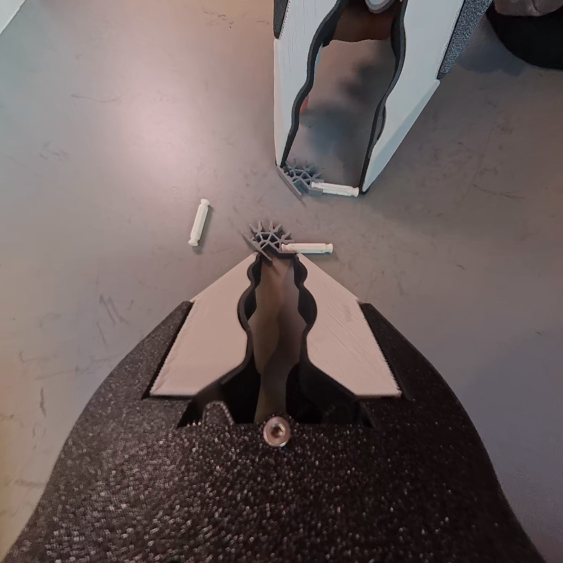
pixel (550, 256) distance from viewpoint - 15.6 cm
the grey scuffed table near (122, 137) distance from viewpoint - 18.1 cm
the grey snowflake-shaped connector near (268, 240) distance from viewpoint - 15.3 cm
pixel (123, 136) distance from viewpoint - 18.1 cm
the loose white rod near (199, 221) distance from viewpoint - 15.6 cm
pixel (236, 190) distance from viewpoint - 16.9 cm
